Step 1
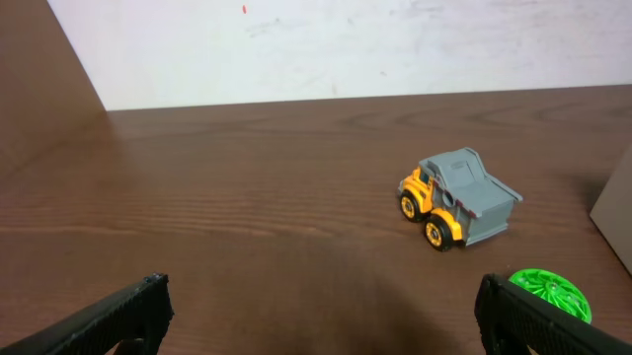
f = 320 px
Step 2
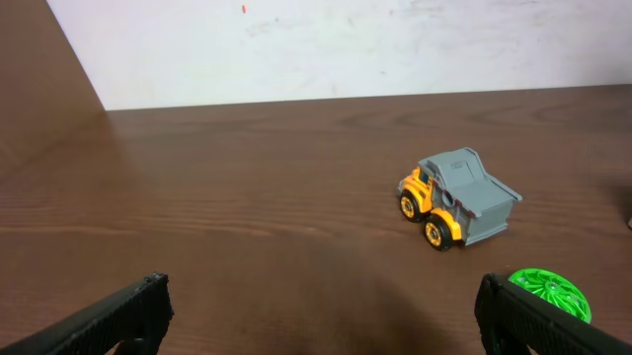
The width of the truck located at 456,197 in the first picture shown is nine centimetres.
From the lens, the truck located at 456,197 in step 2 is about twenty-six centimetres away.
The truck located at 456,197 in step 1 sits twenty-seven centimetres from the camera.
